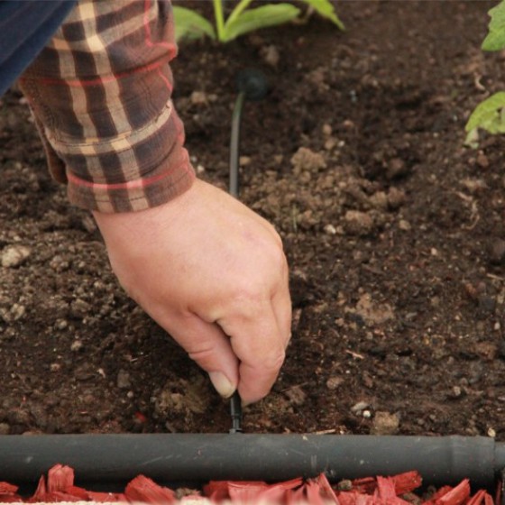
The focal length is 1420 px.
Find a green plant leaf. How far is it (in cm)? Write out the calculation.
Position in the image: (260, 19)
Edges: (224, 31), (297, 7)
Apparent size = √((297 − 224)² + (31 − 7)²) = 77 px
True size ≈ 4.8 cm
Distance = focal length × true size / apparent size = 1420 × 4.8 / 77 = 88.5 cm
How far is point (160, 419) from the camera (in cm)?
66.1
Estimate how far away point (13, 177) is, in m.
0.791
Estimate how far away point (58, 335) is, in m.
0.695
